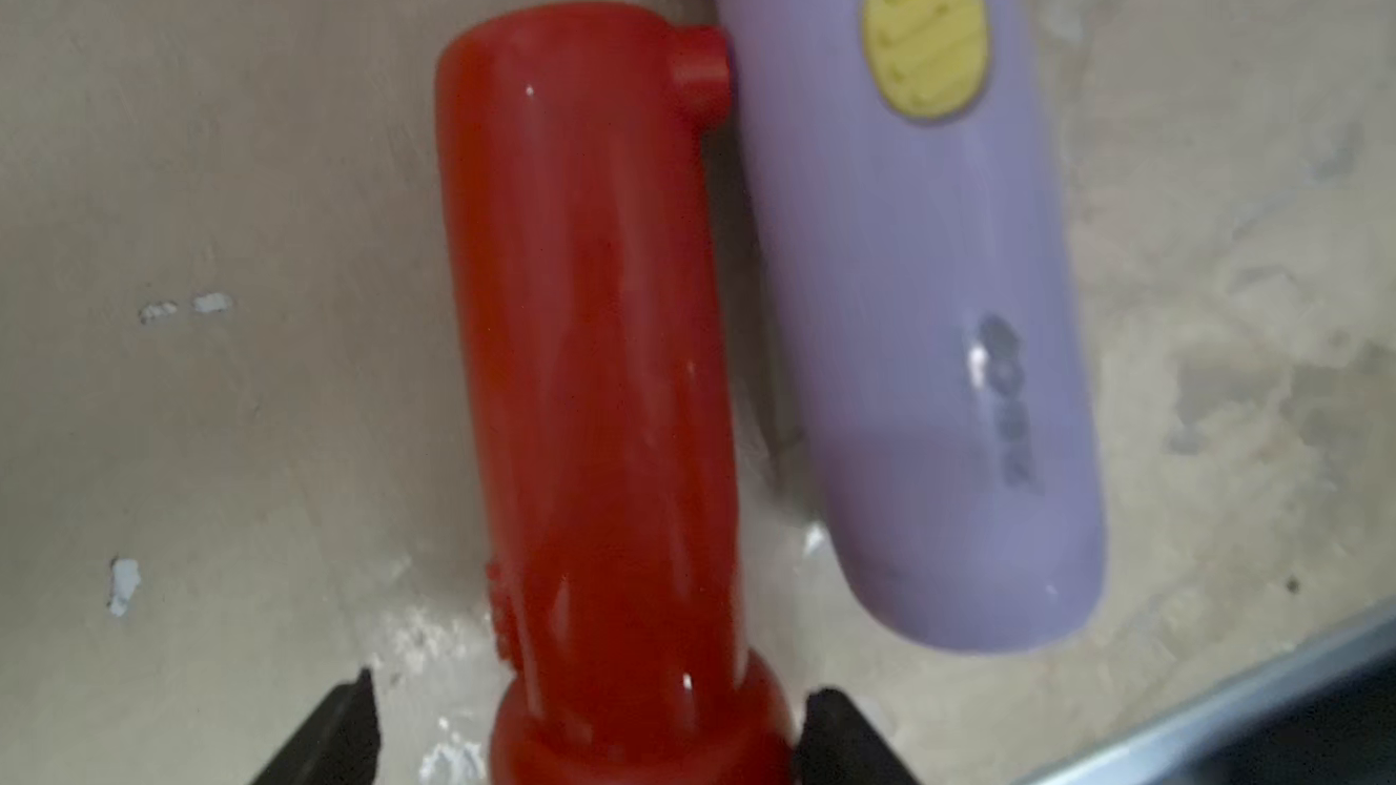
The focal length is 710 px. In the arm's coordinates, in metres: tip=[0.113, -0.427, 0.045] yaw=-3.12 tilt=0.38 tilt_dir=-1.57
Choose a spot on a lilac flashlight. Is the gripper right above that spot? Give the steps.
Lilac flashlight: pixel (905, 266)
Going straight down, the gripper lands at: (595, 733)
Error right in the picture ≈ 0.036 m
Error up in the picture ≈ 0.058 m
Picture right, in the arm's axes = (cos(yaw), sin(yaw)) = (cos(-3.12), sin(-3.12)) = (-1.000, -0.022)
Picture up, in the arm's axes = (-sin(yaw), cos(yaw)) = (0.022, -1.000)
Move = error right · picture right + error up · picture up = 0.036 · (-1.000, -0.022) + 0.058 · (0.022, -1.000) = (-0.035, -0.059) m
New position = tip + move = (0.113, -0.427) + (-0.035, -0.059) = (0.078, -0.486) m
Length of the move = √((-0.035)² + (-0.059)²) = 0.069 m
Lined up (within 0.02 m)? 0.069 ≥ 0.02, so no
